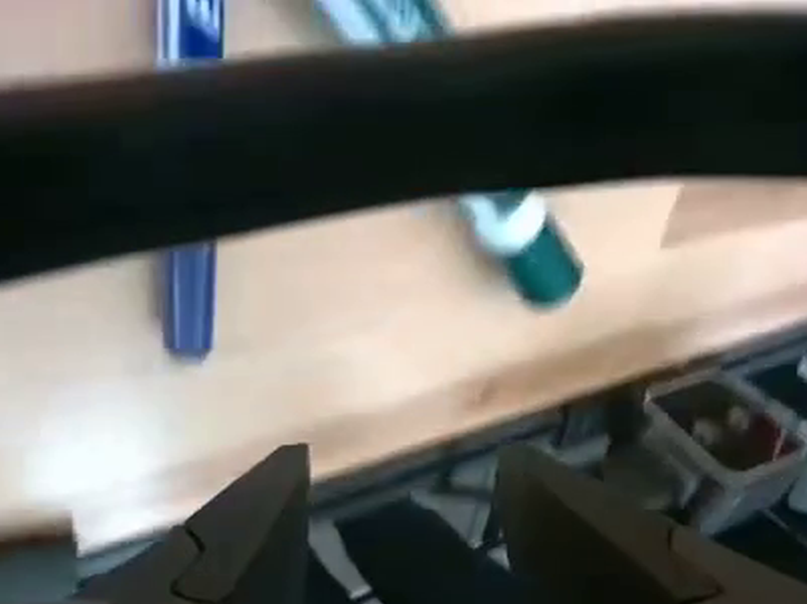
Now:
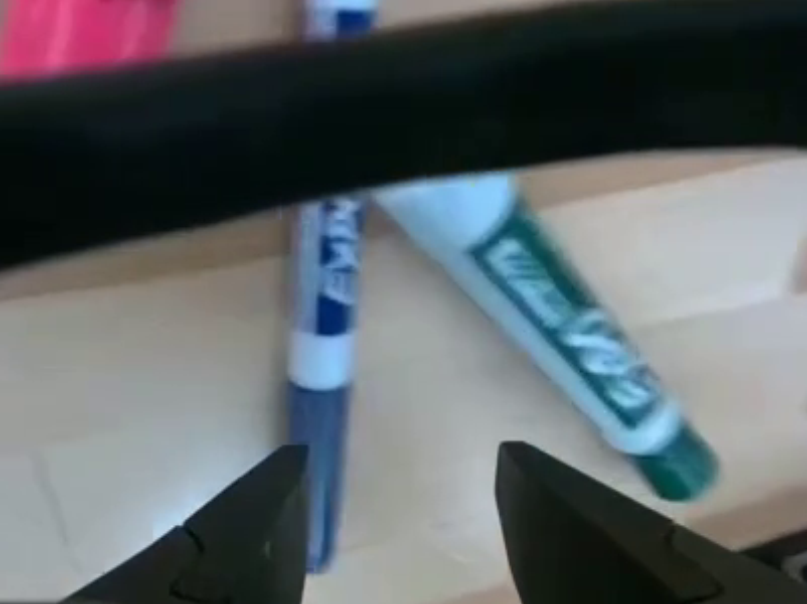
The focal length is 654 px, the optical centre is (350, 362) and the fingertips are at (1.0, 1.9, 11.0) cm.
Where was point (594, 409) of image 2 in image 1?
[475, 201]
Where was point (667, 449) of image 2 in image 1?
[534, 245]
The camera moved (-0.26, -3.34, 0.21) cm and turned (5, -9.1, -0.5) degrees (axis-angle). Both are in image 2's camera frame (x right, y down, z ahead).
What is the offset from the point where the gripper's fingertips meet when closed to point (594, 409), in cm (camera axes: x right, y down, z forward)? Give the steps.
In image 1: (475, 201)
Lens distortion: small
With the camera's turn undone = (475, 201) rotated by (-5, 9.1, 0.5) degrees = (585, 256)
Disparity in y = 256 - 409 = -153 px
Pixels from centre = 256 - 362 = -106 px
Depth = (focal length * move down - pixels from centre * move ahead) / disparity = (654 * (-3.34) - (-106) * 0.21) / (-153) = (-2184.36 - (-22.26)) / (-153) = -2162.1 / (-153) = 14.1 cm
Right of the camera = (x - centre x) * depth / focal length = (594 - 350) * 14.1 / 654 = 5.3 cm
Down from the camera = (y - centre y) * depth / focal length = (409 - 362) * 14.1 / 654 = 1.0 cm
From the fingertips = (right, down, depth) - fingertips = (5.3, 1.0, 14.1) - (1.0, 1.9, 11.0) = (4.3, -0.9, 3.1) cm
Between the fingers? no
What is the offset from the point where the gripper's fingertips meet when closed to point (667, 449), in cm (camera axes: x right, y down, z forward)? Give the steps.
In image 1: (534, 245)
Lens distortion: small
With the camera's turn undone = (534, 245) rotated by (-5, 9.1, 0.5) degrees = (650, 300)
Disparity in y = 300 - 449 = -149 px
Pixels from centre = 300 - 362 = -62 px
Depth = (focal length * move down - pixels from centre * move ahead) / disparity = (654 * (-3.34) - (-62) * 0.21) / (-149) = (-2184.36 - (-13.02)) / (-149) = -2171.34 / (-149) = 14.6 cm
Right of the camera = (x - centre x) * depth / focal length = (667 - 350) * 14.6 / 654 = 7.1 cm
Down from the camera = (y - centre y) * depth / focal length = (449 - 362) * 14.6 / 654 = 1.9 cm
From the fingertips = (right, down, depth) - fingertips = (7.1, 1.9, 14.6) - (1.0, 1.9, 11.0) = (6.1, 0.0, 3.6) cm
Between the fingers? no
